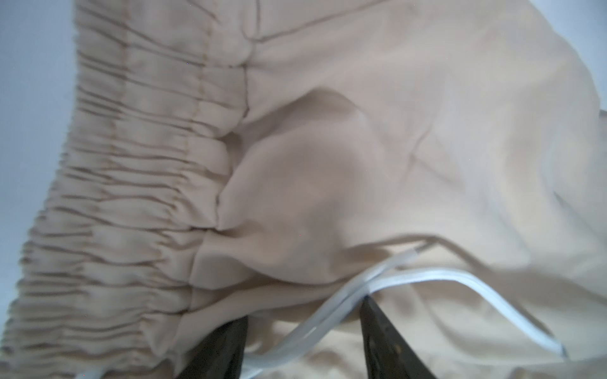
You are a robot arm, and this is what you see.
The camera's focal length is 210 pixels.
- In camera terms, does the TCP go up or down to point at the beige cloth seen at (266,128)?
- up
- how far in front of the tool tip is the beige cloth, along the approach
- 2.3 cm
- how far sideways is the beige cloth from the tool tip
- left by 1.3 cm
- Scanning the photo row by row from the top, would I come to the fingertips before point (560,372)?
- yes
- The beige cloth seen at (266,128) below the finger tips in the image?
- no
